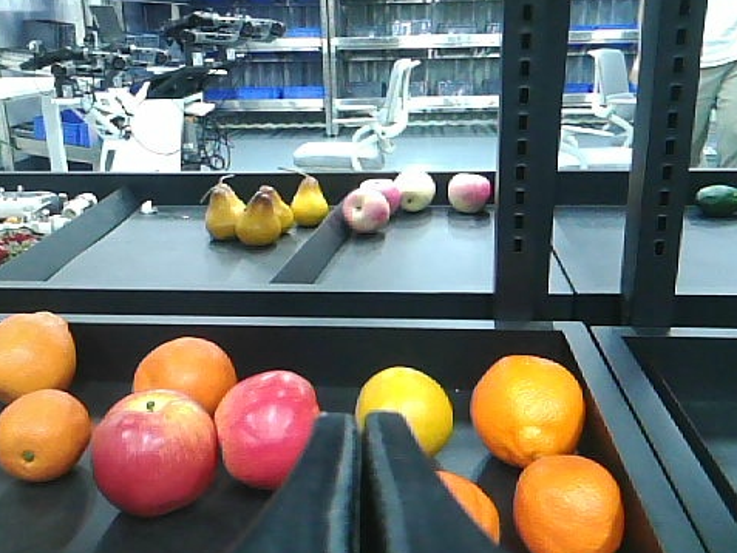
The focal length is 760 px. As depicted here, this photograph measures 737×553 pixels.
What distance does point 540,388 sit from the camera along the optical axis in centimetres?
61.9

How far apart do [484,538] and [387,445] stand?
0.024 m

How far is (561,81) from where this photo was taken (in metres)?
0.740

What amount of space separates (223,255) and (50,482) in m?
0.648

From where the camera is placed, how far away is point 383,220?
1.320m

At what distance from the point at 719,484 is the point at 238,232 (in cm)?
87.6

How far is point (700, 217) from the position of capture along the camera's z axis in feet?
4.607

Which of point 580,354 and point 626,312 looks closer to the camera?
point 580,354

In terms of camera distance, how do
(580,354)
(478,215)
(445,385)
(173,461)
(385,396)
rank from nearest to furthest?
(173,461), (385,396), (580,354), (445,385), (478,215)

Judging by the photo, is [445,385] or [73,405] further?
[445,385]

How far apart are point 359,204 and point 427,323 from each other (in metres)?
0.559

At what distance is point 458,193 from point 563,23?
73.7cm

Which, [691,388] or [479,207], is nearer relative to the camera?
[691,388]

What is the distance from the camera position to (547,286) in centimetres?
80.4

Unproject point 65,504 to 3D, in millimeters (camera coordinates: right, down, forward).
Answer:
(-239, 181, 608)

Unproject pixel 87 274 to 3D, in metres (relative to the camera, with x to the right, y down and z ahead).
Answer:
(-0.428, -0.003, 1.170)

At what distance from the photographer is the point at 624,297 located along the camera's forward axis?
80.5 centimetres

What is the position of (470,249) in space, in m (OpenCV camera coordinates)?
(0.167, -0.044, 1.253)

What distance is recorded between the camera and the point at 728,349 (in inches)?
29.19

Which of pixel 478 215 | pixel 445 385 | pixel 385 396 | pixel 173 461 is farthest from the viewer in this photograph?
pixel 478 215

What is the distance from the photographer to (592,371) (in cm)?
67.5

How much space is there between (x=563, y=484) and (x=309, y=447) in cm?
44.6

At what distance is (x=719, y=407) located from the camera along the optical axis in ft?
2.448
